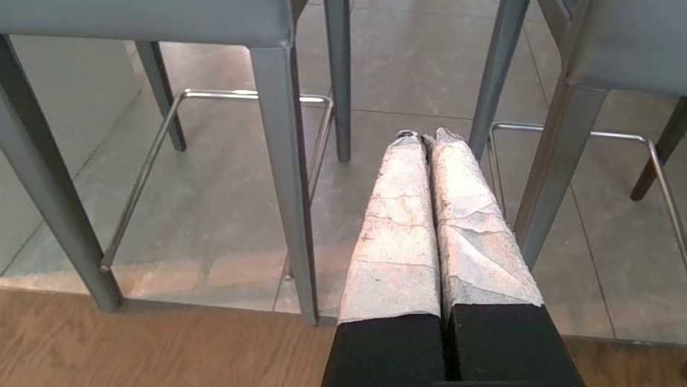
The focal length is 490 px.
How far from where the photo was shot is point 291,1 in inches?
17.15

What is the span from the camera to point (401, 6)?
1.653m

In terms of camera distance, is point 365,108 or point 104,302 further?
point 365,108

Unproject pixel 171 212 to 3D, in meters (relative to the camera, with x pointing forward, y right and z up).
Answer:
(1.011, -0.345, -0.038)

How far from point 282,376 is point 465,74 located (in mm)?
970

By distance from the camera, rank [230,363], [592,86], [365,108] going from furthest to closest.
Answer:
[365,108] > [230,363] > [592,86]

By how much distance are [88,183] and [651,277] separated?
1.162 meters

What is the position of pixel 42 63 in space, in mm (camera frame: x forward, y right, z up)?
(949, -571, 249)

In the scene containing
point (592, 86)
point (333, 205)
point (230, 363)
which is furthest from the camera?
point (333, 205)

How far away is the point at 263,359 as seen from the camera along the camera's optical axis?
79.5cm

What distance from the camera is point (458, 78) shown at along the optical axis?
1.349 meters

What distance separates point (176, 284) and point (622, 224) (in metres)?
0.891

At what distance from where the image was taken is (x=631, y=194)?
3.308 feet

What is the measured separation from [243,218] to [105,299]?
287 mm

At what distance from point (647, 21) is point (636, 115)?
100.4 centimetres

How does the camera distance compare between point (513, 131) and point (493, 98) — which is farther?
point (513, 131)

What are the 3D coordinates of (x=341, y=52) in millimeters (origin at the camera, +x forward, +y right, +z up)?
(892, -2, 263)

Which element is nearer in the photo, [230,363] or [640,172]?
[230,363]

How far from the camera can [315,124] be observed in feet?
3.991

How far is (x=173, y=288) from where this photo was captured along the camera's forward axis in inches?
34.88

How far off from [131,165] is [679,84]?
105.1 cm

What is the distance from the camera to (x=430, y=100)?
1278mm

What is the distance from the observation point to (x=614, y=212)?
3.241 feet
